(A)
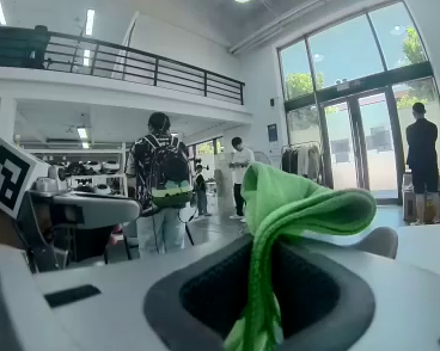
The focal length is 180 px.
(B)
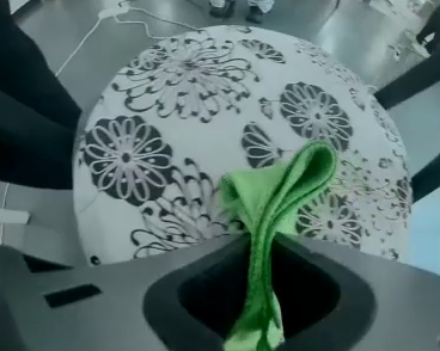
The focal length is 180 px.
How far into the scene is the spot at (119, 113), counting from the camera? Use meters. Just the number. 0.17
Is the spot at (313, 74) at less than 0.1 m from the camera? Nope
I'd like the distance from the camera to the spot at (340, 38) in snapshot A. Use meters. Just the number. 2.70
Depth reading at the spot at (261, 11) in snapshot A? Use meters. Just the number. 3.56
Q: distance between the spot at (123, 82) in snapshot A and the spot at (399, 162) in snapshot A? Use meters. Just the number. 5.07
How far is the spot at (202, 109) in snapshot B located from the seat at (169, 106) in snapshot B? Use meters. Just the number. 0.03
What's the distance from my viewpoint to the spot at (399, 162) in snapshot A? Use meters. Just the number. 2.26
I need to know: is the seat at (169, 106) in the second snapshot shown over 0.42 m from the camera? Nope
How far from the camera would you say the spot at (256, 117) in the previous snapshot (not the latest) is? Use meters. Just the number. 4.50
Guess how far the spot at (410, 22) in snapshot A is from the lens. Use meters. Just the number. 1.42
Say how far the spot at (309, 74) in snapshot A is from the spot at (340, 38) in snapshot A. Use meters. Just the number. 1.14
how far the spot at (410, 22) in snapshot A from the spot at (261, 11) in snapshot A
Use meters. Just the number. 3.71
